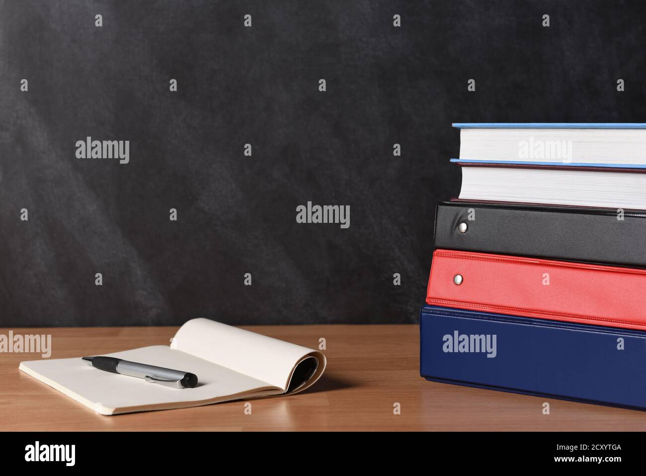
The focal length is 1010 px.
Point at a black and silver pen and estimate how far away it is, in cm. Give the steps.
Location: (144, 371)
Edge pixels: (83, 358), (196, 383)
Span in the image = sqrt((196 - 83)^2 + (383 - 358)^2) = 116 px
True span ≈ 12.6 cm
Distance = focal length * true span / span in the image = 1010 * 12.6 / 116 = 109.7 cm
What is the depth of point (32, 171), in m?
1.452
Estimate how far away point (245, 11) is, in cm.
144.7
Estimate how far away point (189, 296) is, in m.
1.479
